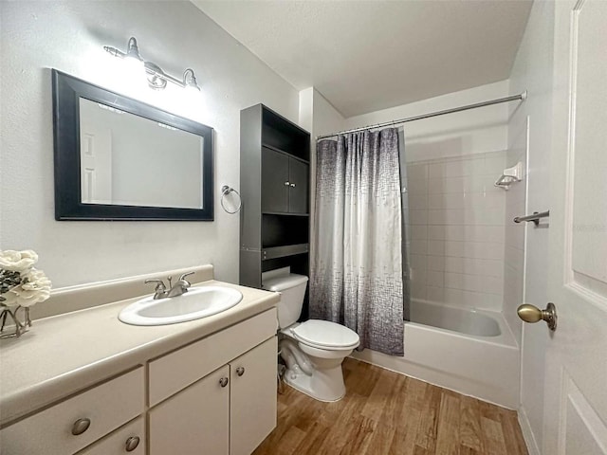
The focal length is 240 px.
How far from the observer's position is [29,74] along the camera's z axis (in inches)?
32.9

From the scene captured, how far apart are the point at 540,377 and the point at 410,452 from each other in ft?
2.38

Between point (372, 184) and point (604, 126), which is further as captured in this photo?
point (372, 184)

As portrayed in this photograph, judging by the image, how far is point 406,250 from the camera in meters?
1.86

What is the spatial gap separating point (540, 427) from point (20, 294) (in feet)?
6.90

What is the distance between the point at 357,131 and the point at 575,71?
1.60m

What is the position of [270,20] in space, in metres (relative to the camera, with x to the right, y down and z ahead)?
(-0.20, -1.28, 1.45)

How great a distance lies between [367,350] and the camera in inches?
78.0

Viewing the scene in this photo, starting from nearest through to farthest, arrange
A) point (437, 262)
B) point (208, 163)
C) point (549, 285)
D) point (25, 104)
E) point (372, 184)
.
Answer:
point (549, 285)
point (25, 104)
point (208, 163)
point (372, 184)
point (437, 262)

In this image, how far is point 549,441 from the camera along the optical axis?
1.86ft

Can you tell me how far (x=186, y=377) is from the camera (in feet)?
2.61

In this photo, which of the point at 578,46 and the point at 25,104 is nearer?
the point at 578,46

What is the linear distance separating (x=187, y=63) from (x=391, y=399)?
2438 millimetres

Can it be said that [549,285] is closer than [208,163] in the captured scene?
Yes

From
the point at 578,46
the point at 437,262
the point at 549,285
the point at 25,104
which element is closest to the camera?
the point at 578,46

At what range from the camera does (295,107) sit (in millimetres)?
2174

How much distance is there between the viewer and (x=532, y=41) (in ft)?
4.45

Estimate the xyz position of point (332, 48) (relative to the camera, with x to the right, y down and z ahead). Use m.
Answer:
(0.20, -1.26, 1.67)

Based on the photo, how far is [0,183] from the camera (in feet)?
2.57

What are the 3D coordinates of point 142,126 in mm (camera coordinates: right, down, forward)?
(-779, -489, 1143)

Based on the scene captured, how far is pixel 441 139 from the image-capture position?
2350 mm

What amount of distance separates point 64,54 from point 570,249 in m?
1.71

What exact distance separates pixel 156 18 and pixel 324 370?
2.25 m
